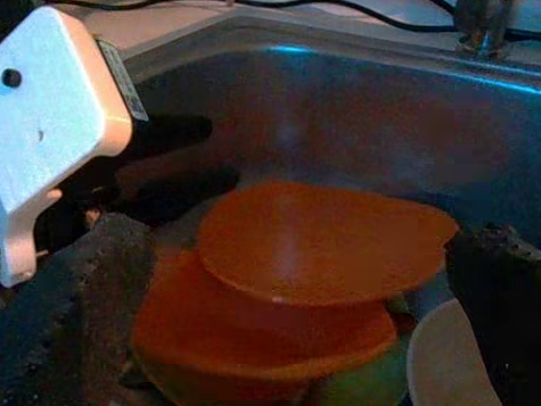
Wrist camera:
Camera-to-point at <193, 263> range? A rough figure will do.
=> 371 mm
Camera-to-top orange plate at pixel <324, 239> range? A rough figure will do.
=> 385 mm
Camera-to-point at <291, 47> range? A rough figure will do.
=> 446 mm
